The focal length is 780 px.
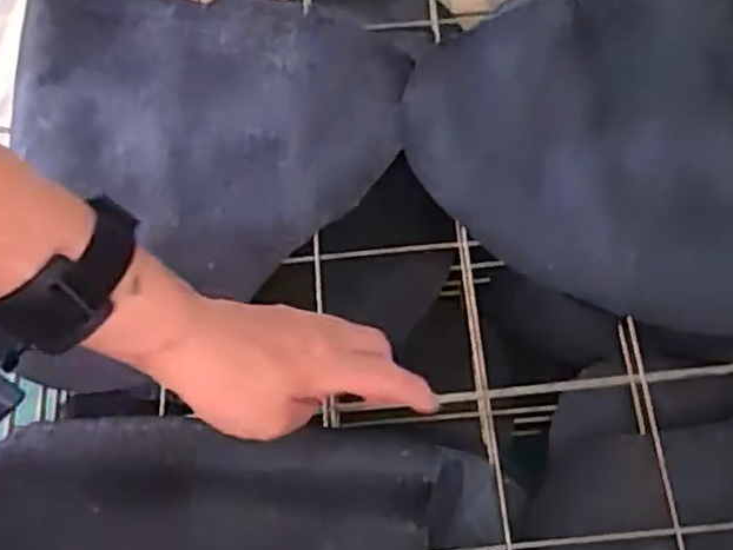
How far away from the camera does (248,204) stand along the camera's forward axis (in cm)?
54.8

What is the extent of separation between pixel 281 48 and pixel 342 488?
13.24 inches

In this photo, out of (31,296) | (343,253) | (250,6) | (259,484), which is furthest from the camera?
(250,6)

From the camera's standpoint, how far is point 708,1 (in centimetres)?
60.0

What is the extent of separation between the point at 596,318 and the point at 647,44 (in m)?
0.219

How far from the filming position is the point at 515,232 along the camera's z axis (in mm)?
522

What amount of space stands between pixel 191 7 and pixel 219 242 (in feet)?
0.717

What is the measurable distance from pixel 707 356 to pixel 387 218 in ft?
0.754

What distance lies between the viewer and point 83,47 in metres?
0.623

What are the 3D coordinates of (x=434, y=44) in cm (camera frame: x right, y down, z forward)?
(5.3, -17.8, 60.4)

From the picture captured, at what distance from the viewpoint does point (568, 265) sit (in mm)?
504

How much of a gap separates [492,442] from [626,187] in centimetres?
19.9

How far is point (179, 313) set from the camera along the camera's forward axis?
36.5 cm

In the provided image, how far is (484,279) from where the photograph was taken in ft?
1.884

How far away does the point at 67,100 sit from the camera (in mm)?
606

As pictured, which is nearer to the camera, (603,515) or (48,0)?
(603,515)

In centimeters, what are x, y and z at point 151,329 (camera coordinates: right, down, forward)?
(-9.4, 2.4, 35.5)

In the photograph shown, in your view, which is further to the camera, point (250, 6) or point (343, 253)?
point (250, 6)

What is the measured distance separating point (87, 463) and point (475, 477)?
0.233 metres

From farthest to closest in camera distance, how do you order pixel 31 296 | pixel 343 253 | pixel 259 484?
pixel 343 253 → pixel 259 484 → pixel 31 296

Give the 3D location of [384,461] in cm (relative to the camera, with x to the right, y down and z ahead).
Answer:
(1.1, 10.8, 45.5)

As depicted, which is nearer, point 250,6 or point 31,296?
point 31,296

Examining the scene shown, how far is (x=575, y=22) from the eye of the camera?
592mm
